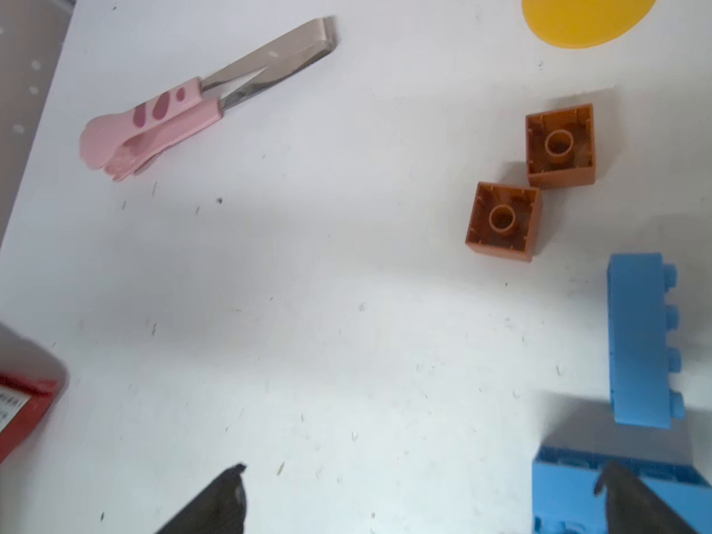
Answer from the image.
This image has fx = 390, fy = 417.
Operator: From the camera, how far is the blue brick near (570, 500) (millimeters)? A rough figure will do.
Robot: 140 millimetres
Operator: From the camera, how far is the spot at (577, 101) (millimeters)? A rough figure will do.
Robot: 194 millimetres
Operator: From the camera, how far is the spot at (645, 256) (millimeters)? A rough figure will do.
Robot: 139 millimetres
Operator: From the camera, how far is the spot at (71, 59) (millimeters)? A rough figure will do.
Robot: 511 millimetres
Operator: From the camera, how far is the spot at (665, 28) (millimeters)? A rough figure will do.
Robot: 175 millimetres
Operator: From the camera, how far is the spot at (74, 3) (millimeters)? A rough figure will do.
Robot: 581 millimetres
